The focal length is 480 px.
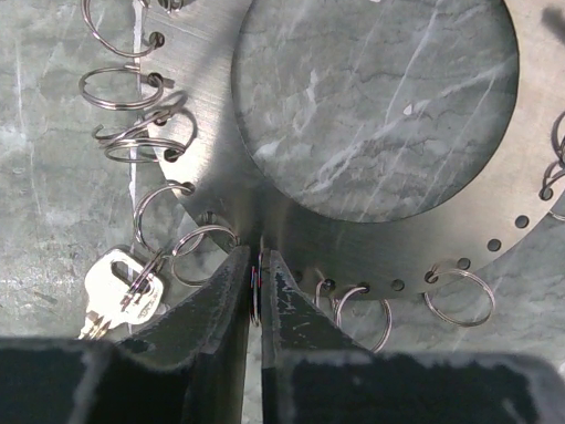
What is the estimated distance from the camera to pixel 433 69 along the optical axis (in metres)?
0.145

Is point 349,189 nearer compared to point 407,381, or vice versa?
point 407,381

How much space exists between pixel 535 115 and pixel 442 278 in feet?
0.193

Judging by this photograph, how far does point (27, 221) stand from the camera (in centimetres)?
15.3

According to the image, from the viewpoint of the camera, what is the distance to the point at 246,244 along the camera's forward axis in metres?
0.156

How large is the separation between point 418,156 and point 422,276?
0.130 ft

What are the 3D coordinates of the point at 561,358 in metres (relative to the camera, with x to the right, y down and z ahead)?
(0.100, 0.052, 0.172)

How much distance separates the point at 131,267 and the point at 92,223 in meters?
0.019

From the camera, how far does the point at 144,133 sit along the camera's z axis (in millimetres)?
147

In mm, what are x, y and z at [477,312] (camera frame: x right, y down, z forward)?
(67, 35, 166)

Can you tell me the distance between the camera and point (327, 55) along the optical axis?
143 millimetres

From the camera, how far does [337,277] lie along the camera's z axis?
6.27 inches

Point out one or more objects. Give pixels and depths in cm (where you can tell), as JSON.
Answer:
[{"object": "silver key", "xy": [118, 292], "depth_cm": 16.0}, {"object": "keyring", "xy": [199, 99]}]

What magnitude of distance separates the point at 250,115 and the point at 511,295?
108 millimetres

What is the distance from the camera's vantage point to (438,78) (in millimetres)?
146

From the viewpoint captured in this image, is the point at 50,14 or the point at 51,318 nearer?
the point at 50,14

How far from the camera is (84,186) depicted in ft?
0.496
